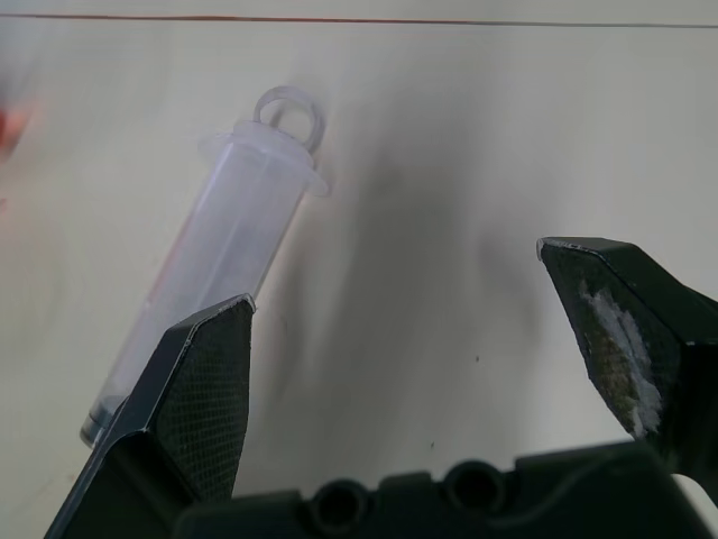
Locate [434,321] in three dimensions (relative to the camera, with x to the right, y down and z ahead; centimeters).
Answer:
(2.9, 1.8, 15.4)

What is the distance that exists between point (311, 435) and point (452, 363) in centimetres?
5.3

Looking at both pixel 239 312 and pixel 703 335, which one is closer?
pixel 703 335

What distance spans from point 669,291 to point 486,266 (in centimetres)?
9.2

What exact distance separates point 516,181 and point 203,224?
12.2 cm

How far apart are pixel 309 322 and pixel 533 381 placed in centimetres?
7.8

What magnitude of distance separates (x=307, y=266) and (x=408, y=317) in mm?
43

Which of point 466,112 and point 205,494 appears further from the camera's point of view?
point 466,112

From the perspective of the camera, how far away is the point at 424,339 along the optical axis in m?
0.15

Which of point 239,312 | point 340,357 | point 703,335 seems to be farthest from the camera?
point 340,357

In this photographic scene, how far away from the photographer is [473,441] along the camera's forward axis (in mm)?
138

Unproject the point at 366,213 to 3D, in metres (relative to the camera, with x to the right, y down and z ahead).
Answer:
(0.006, -0.022, 0.173)

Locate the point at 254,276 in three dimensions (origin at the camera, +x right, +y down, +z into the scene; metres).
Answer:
(-0.037, 0.003, 0.169)

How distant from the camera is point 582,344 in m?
0.09

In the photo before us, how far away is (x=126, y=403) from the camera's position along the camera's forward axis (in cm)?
6.4

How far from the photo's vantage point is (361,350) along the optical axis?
0.15 meters

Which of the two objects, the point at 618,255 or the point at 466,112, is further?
the point at 466,112

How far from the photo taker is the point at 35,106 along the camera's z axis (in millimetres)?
224

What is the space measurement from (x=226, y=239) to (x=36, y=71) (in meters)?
0.16

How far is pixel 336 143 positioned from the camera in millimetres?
185

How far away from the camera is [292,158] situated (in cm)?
18.1

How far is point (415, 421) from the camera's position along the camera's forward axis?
0.470 ft

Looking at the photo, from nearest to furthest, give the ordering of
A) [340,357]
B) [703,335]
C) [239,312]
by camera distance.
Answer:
[703,335] → [239,312] → [340,357]
